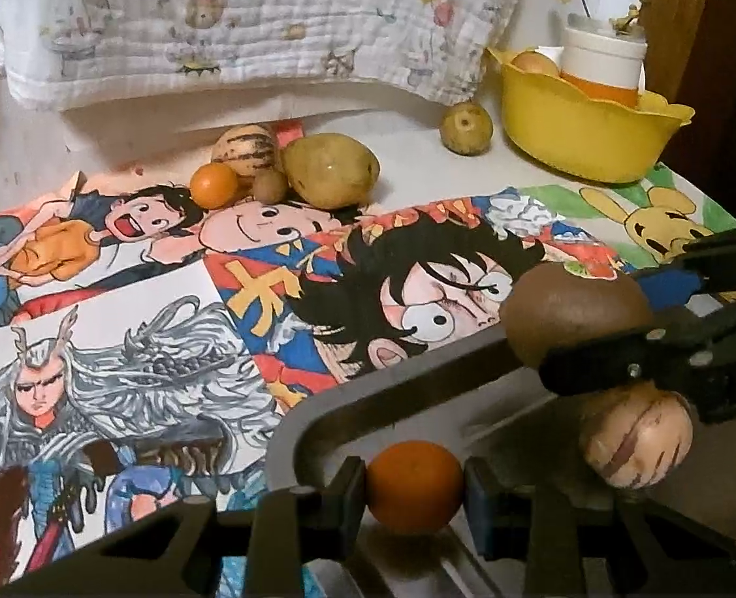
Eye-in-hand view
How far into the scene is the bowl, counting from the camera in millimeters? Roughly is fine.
384 millimetres
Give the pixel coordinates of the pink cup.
not in the image
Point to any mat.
<148, 318>
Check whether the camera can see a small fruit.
yes
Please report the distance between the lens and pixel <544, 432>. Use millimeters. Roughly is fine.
201 millimetres
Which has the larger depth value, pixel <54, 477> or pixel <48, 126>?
pixel <48, 126>
